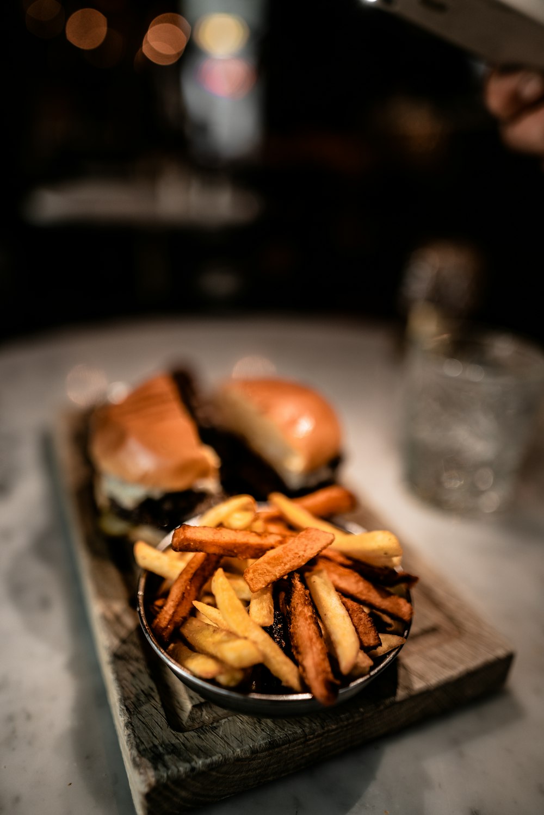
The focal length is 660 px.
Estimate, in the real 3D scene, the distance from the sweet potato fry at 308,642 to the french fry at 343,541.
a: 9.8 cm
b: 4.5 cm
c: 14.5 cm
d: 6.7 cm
d
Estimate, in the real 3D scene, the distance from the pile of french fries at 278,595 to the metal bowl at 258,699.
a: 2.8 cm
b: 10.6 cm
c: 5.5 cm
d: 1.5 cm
c
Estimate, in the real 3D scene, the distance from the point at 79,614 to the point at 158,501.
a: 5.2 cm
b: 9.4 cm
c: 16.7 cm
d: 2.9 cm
b
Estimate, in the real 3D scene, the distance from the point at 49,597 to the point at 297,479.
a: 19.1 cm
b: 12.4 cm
a
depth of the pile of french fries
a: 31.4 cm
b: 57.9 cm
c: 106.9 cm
a
